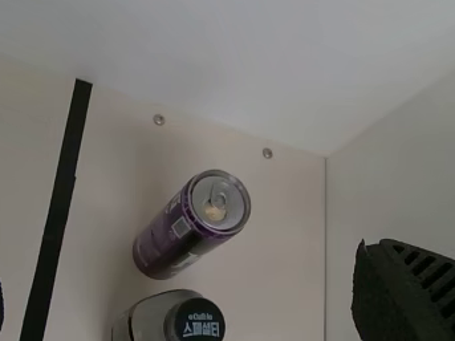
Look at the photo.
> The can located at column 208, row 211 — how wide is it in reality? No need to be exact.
I'd estimate 5 centimeters.
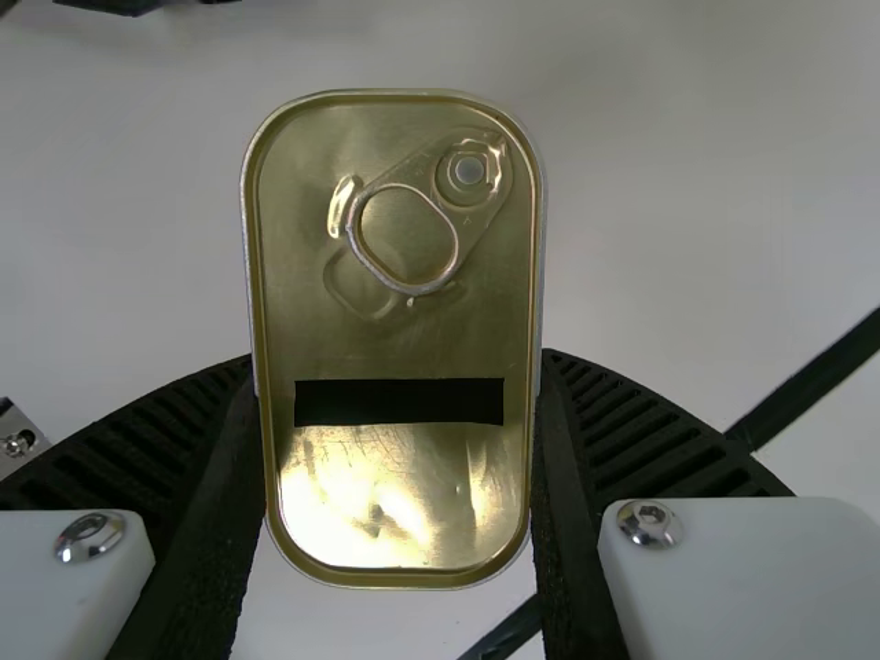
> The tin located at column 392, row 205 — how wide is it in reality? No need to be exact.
I'd estimate 5 centimeters.
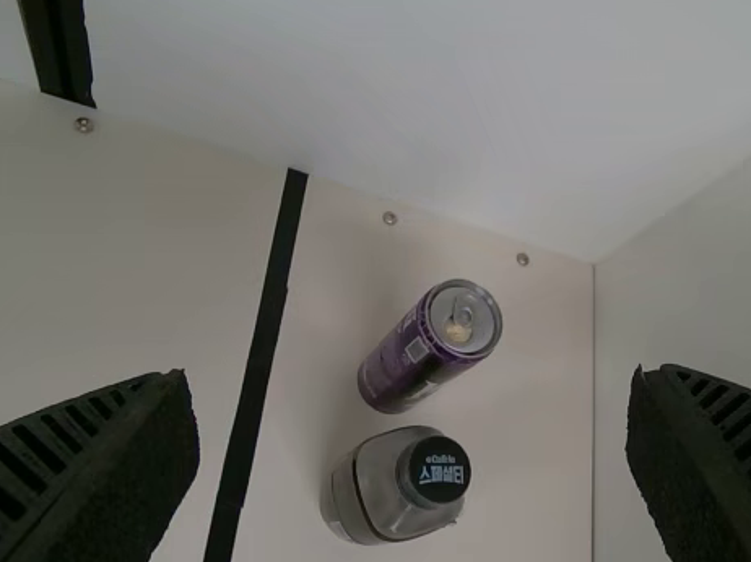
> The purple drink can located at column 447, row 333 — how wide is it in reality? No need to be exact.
I'd estimate 5 centimeters.
